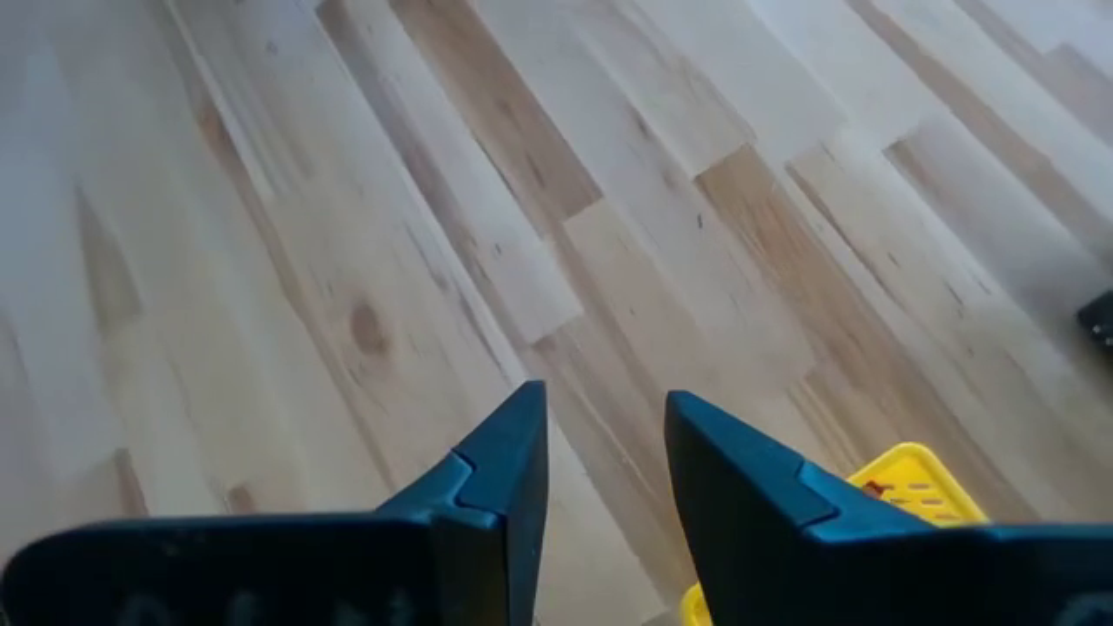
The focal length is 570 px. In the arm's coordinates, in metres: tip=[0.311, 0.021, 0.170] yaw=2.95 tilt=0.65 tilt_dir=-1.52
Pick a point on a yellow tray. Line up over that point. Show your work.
Yellow tray: pixel (906, 479)
Spot straight below the gripper: (654, 443)
Offset right in the image ≈ 0.098 m
Offset up in the image ≈ -0.016 m
Image right, in the arm's axes = (cos(yaw), sin(yaw)) = (cos(2.95), sin(2.95)) = (-0.982, 0.190)
Image up, in the arm's axes = (-sin(yaw), cos(yaw)) = (-0.190, -0.982)
Move = offset right × image right + offset up × image up = 0.098 × (-0.982, 0.190) + (-0.016) × (-0.190, -0.982) = (-0.093, 0.034) m
New position = tip + move = (0.311, 0.021) + (-0.093, 0.034) = (0.218, 0.055) m
Length of the move = √((-0.093)² + 0.034²) = 0.099 m
Lined up to begin with (within 0.02 m)? 0.099 ≥ 0.02, so no
